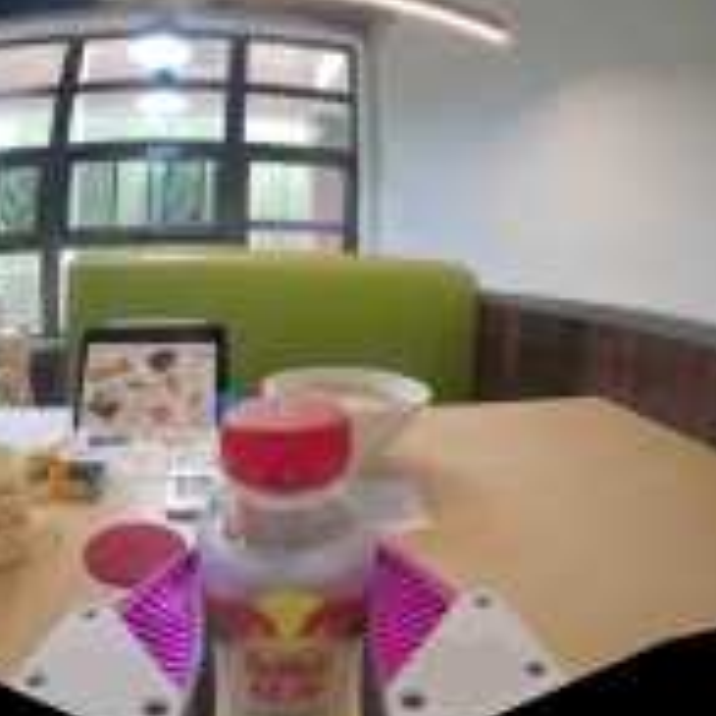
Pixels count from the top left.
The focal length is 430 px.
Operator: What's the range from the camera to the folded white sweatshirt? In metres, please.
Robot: I don't see the folded white sweatshirt anywhere in the frame.
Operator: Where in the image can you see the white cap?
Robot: I can't find the white cap in this picture.
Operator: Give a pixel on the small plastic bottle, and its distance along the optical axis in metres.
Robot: (291, 605), 0.090 meters
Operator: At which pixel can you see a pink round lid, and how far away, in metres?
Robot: (134, 556), 0.283 meters
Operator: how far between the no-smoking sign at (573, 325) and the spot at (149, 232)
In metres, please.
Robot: The camera can't see the no-smoking sign from here.
